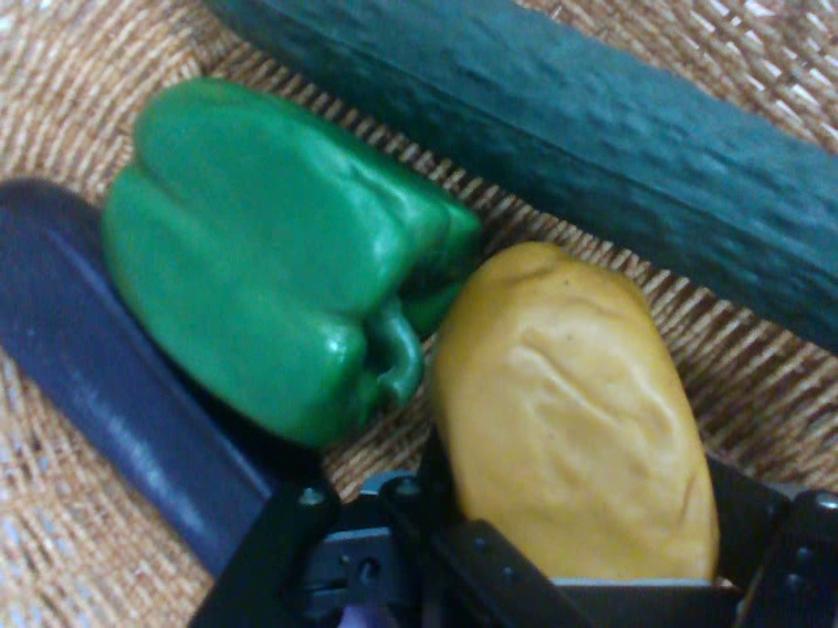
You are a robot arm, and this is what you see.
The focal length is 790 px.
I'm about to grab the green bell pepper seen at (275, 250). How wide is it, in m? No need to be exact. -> Roughly 0.08m.
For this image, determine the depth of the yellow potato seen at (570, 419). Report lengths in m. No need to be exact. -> Close to 0.13m.
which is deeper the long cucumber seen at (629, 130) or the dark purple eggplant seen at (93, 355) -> the dark purple eggplant
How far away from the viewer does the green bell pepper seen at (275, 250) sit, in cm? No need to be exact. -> Roughly 17cm.
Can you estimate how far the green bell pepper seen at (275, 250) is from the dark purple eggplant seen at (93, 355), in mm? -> About 57mm apart.
